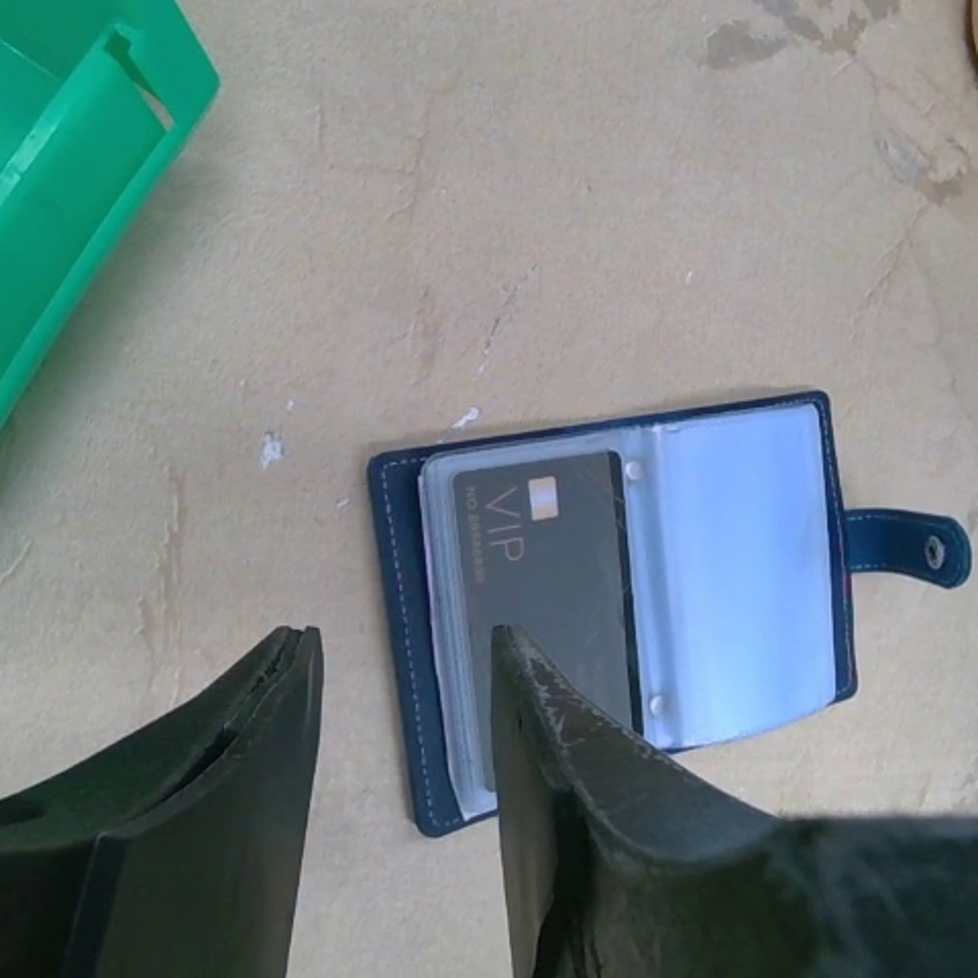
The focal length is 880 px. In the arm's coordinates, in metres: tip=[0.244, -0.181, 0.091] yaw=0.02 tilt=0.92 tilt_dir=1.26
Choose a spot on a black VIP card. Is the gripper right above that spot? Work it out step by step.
Black VIP card: pixel (540, 510)
Where the gripper would land: (290, 602)
Error right in the image ≈ 0.064 m
Error up in the image ≈ 0.024 m
Image right, in the arm's axes = (cos(yaw), sin(yaw)) = (cos(0.02), sin(0.02)) = (1.000, 0.020)
Image up, in the arm's axes = (-sin(yaw), cos(yaw)) = (-0.020, 1.000)
Move = error right × image right + error up × image up = 0.064 × (1.000, 0.020) + 0.024 × (-0.020, 1.000) = (0.064, 0.025) m
New position = tip + move = (0.244, -0.181) + (0.064, 0.025) = (0.308, -0.156) m
Distance to move = √(0.064² + 0.025²) = 0.069 m
Lined up (within 0.02 m)? 0.069 ≥ 0.02, so no
